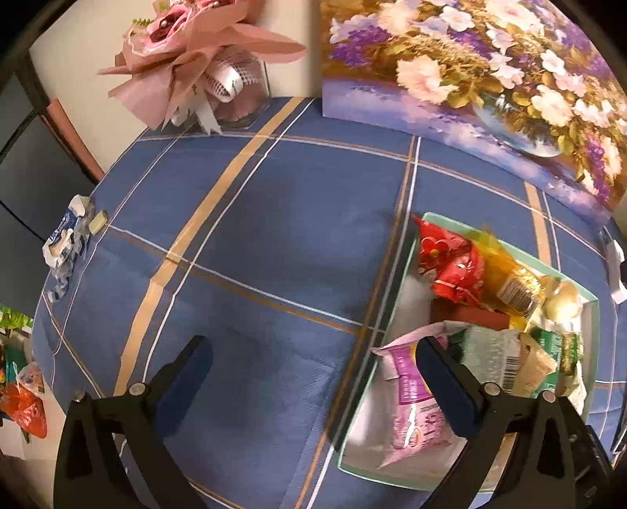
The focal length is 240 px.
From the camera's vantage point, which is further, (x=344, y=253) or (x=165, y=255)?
(x=165, y=255)

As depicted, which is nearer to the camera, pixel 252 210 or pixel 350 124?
pixel 252 210

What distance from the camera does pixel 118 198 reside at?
0.328m

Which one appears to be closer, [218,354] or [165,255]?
[218,354]

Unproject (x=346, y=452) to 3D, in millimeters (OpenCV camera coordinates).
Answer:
(27, 149, 152)

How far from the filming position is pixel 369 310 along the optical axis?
205 millimetres

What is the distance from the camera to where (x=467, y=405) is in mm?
58

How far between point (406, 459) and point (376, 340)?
0.372ft

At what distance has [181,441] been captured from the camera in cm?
16.2

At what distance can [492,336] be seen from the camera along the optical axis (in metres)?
0.128

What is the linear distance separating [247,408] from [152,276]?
0.188 meters

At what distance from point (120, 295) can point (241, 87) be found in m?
0.315

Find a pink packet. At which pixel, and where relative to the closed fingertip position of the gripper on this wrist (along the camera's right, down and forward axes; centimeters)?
(412, 396), offset (6.4, 4.7, -0.2)

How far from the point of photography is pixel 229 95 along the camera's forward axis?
23.4 cm

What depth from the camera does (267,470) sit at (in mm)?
150

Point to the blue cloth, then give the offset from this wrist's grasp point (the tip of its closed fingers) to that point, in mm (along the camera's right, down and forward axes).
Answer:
[255,219], offset (-64, -89, 129)

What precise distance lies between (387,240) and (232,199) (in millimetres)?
189

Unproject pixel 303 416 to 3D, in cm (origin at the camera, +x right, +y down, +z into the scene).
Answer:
(-0.8, 12.2, 17.1)

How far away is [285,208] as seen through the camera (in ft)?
0.860
